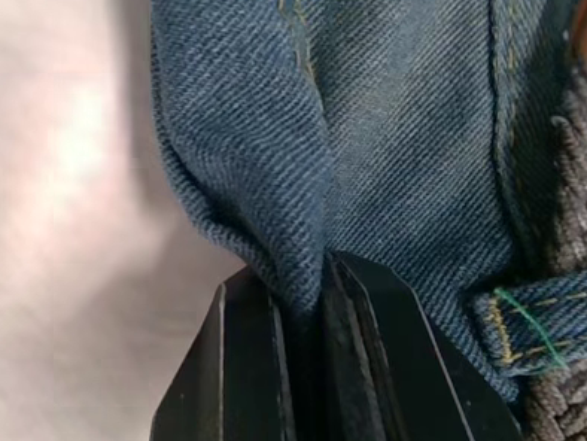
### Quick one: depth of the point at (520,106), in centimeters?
10.5 centimeters

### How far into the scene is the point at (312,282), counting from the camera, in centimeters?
7.5 centimeters

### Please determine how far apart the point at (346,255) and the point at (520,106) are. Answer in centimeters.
4.6 centimeters

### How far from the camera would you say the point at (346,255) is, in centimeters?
8.2 centimeters

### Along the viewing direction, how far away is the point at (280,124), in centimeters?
7.7 centimeters

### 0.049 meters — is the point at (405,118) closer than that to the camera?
No

